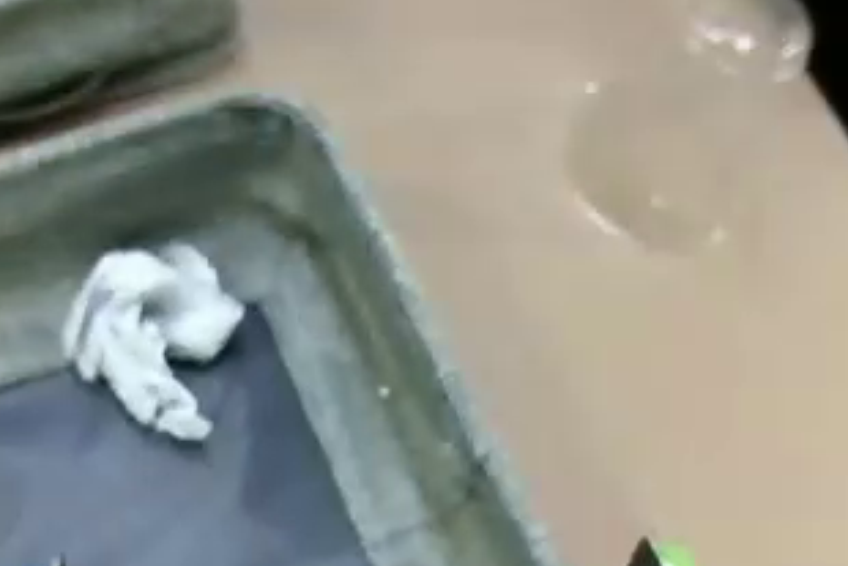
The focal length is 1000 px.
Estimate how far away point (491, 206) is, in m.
0.416
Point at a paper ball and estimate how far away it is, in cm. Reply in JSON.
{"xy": [151, 337], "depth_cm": 34.0}
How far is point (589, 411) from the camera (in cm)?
38.0
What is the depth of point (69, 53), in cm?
38.4
